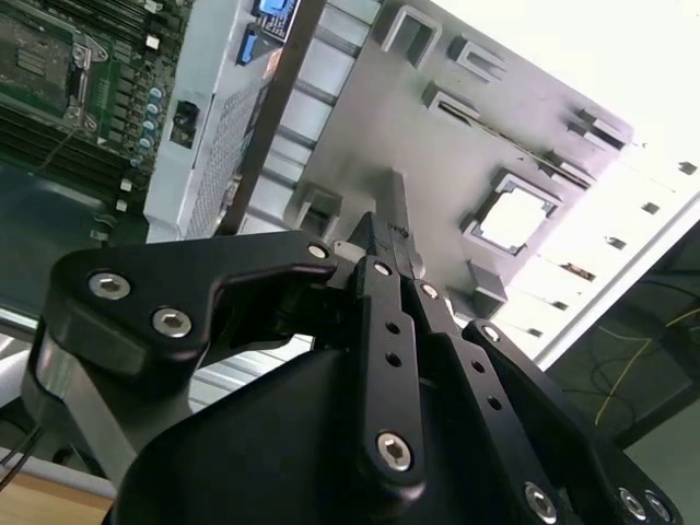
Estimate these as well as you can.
> What is the depth separation between the spot at pixel (389, 427) and the spot at pixel (407, 120), the farther of the two, in centimetres? Number only.
27.0
> Report the depth value at the tray at (439, 164). Report lengths in centimetres. Number only.
35.4
> How much larger is the depth of the spot at pixel (230, 284) than that of the spot at pixel (280, 459), in centimetres? Number only.
2.6
